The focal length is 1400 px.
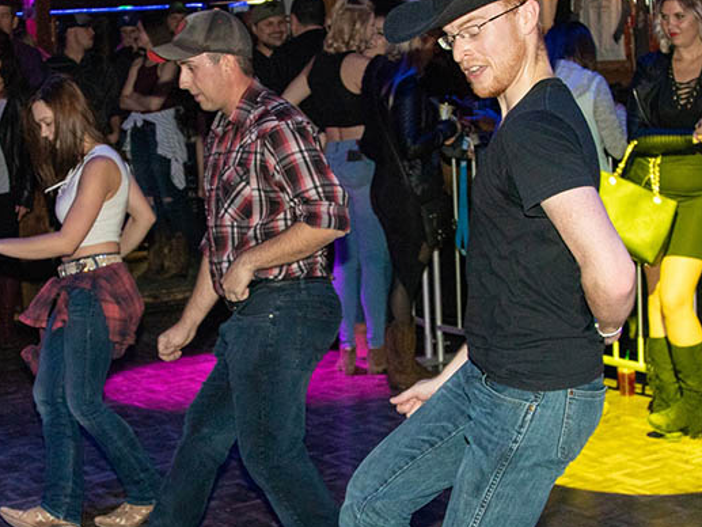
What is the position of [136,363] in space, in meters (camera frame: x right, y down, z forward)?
(-1.32, 0.61, 8.56)

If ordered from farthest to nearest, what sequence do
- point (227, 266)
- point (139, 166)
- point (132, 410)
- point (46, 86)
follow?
point (139, 166), point (132, 410), point (46, 86), point (227, 266)

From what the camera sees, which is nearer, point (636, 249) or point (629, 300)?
point (629, 300)

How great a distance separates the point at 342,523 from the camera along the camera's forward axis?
3.16m

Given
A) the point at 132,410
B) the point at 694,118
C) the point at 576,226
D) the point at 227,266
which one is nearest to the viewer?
the point at 576,226

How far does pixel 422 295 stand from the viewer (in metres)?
8.59

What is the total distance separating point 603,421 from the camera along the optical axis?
6.83 m

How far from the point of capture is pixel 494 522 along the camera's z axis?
2.92 m

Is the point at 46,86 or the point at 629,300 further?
the point at 46,86

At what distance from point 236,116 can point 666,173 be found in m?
2.56

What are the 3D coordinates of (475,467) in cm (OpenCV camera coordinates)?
(26, 43, 295)

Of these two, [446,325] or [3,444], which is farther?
[446,325]

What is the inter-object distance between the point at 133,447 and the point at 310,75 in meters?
2.89

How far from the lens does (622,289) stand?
2722 millimetres

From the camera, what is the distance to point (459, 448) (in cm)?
307

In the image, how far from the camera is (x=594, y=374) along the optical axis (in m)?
2.95

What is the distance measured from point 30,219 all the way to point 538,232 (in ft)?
22.7

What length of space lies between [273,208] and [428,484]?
1.33m

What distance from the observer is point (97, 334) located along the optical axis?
4.95 m

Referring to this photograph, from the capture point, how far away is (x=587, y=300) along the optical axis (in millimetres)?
2838

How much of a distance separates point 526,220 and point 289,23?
7529mm

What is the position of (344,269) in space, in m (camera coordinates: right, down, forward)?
(-0.04, 0.03, 7.84)

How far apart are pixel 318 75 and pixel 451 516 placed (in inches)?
186
